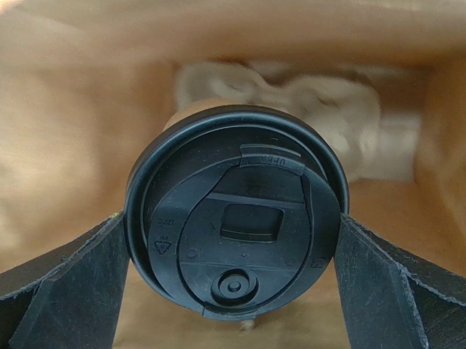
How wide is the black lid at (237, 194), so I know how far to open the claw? 7.5 cm
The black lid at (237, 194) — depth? 11.9 cm
